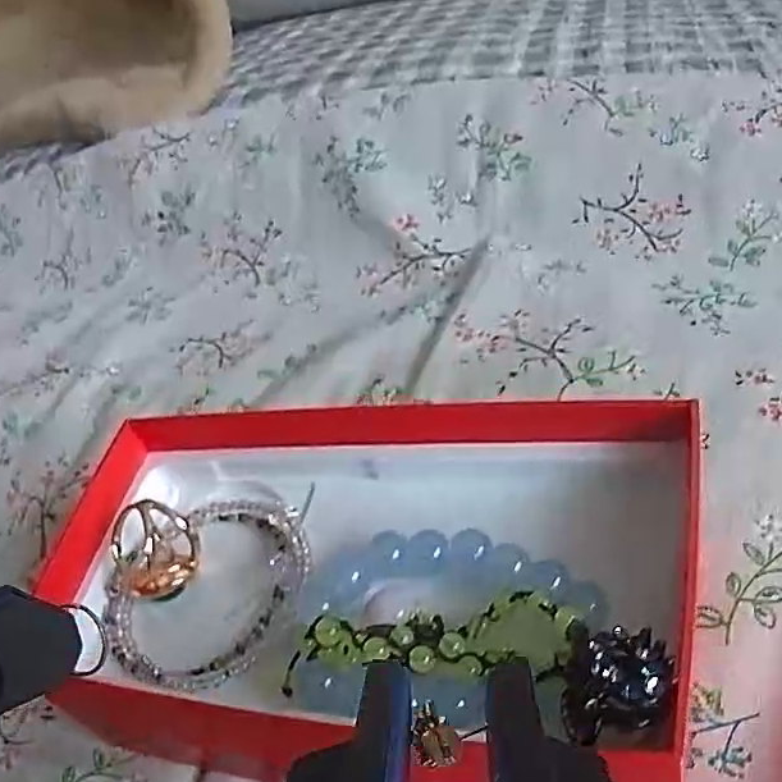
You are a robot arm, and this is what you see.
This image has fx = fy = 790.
Input: Please say whether the dark ornament is narrow enough for gripper fingers that open to 0.9 cm. Return JSON.
Output: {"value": false}
Input: Toward which side of the frame must the red box at 399,424 be moved to get to the dark ornament? Say left or right. Return JSON.
Output: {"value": "right"}
Input: To be at the red box at 399,424, must the dark ornament go farther from the camera or closer to it? Return JSON.
Output: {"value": "farther"}
Input: In this photo, would you say the red box at 399,424 is down or up from the dark ornament? Return JSON.
Output: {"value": "up"}
